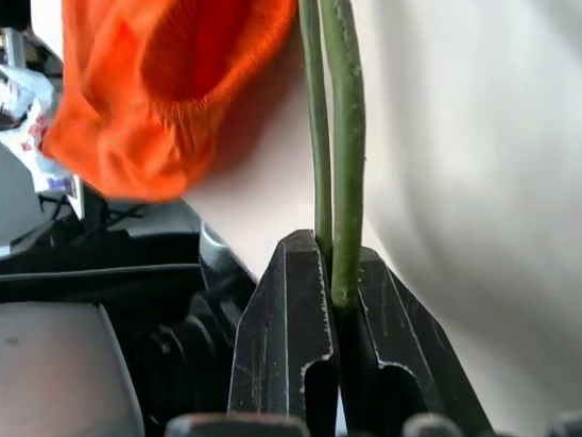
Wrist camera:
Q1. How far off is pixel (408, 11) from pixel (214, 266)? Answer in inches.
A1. 13.8 in

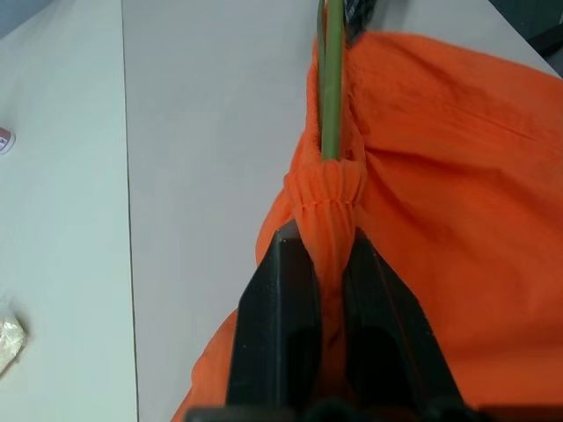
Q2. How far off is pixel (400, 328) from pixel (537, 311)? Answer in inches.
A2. 6.0 in

